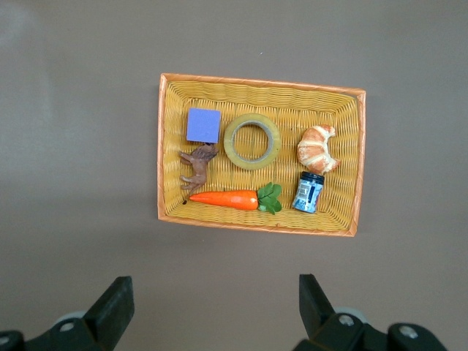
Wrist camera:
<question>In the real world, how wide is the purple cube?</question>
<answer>0.059 meters</answer>
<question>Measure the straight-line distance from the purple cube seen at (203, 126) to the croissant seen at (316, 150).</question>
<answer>0.223 meters</answer>
